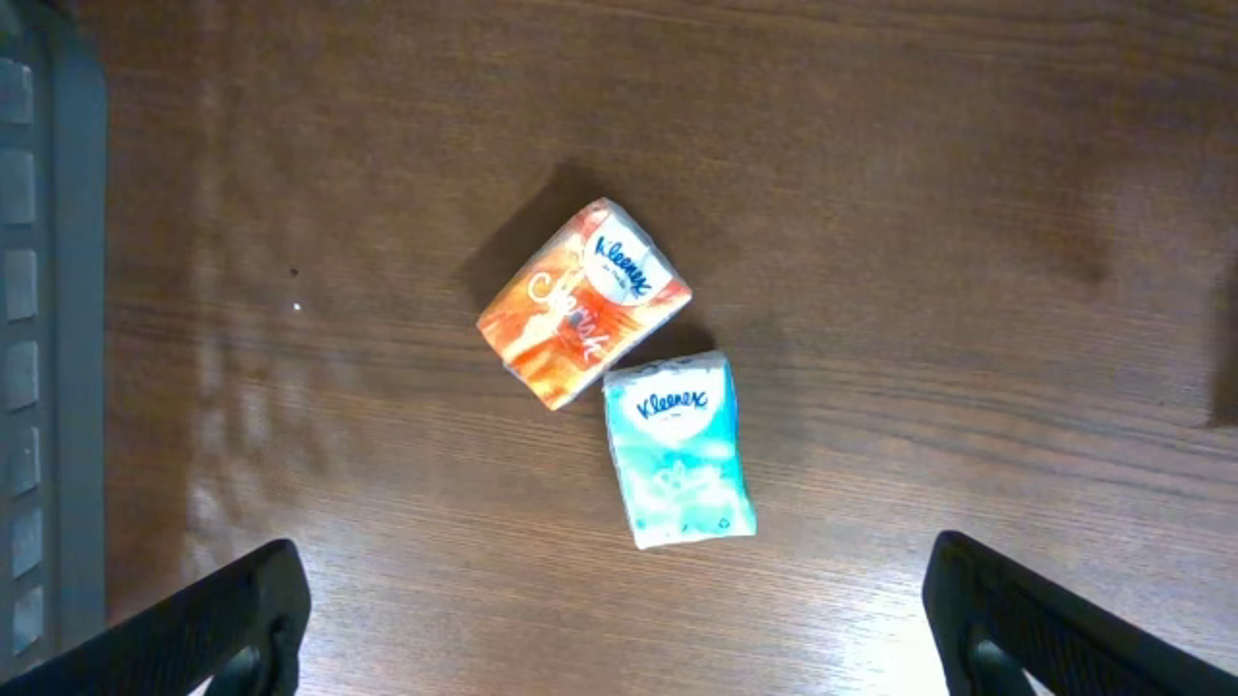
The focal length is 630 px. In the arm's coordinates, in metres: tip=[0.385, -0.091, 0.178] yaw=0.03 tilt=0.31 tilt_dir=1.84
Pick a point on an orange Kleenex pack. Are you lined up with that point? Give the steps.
Orange Kleenex pack: at (594, 290)
Spot straight below the gripper: (649, 371)
Offset right in the image ≈ -0.022 m
Offset up in the image ≈ 0.032 m
Image right, in the arm's axes = (cos(yaw), sin(yaw)) = (cos(0.03), sin(0.03)) = (1.000, 0.030)
Image up, in the arm's axes = (-sin(yaw), cos(yaw)) = (-0.030, 1.000)
Move = offset right * image right + offset up * image up = -0.022 * (1.000, 0.030) + 0.032 * (-0.030, 1.000) = (-0.023, 0.031) m
New position = tip + move = (0.385, -0.091) + (-0.023, 0.031) = (0.362, -0.060) m
Length of the move = sqrt((-0.023)^2 + 0.031^2) = 0.039 m
Lined up (within 0.02 m)? 0.039 >= 0.02, so no
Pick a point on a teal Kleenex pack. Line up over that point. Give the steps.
Teal Kleenex pack: at (672, 408)
Spot straight below the gripper: (649, 371)
Offset right in the image ≈ 0.010 m
Offset up in the image ≈ -0.014 m
Image right, in the arm's axes = (cos(yaw), sin(yaw)) = (cos(0.03), sin(0.03)) = (1.000, 0.030)
Image up, in the arm's axes = (-sin(yaw), cos(yaw)) = (-0.030, 1.000)
Move = offset right * image right + offset up * image up = 0.010 * (1.000, 0.030) + (-0.014) * (-0.030, 1.000) = (0.010, -0.014) m
New position = tip + move = (0.385, -0.091) + (0.010, -0.014) = (0.395, -0.105) m
Length of the move = sqrt(0.010^2 + (-0.014)^2) = 0.017 m
Lined up to begin with (within 0.02 m)? 0.017 < 0.02, so yes
